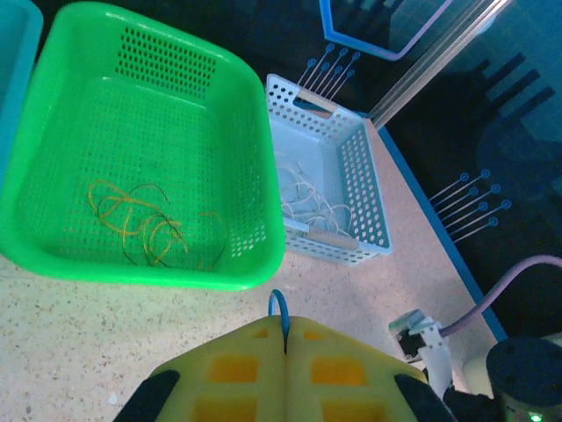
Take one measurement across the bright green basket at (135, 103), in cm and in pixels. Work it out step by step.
True span ≈ 26.3 cm
Edges: (18, 135), (273, 157)
Apparent span = sqrt((273 - 18)^2 + (157 - 135)^2) = 256 px
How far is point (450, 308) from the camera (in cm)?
62.3
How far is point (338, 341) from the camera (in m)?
0.07
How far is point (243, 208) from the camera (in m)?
0.44
